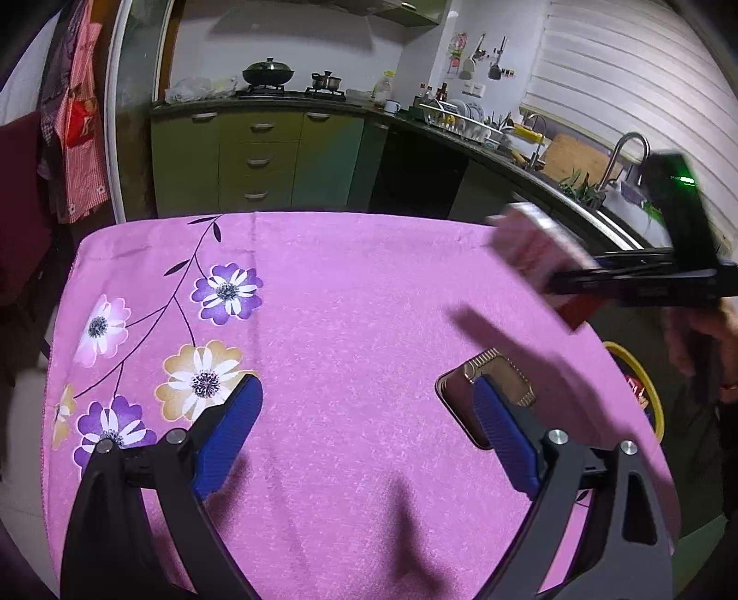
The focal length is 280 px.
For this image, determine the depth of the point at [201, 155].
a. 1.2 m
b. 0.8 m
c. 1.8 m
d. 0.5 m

a

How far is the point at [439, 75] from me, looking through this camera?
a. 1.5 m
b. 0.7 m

a

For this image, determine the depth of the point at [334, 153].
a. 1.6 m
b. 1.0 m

a

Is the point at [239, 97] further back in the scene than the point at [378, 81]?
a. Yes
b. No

b

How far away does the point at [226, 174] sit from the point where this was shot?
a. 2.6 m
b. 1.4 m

b

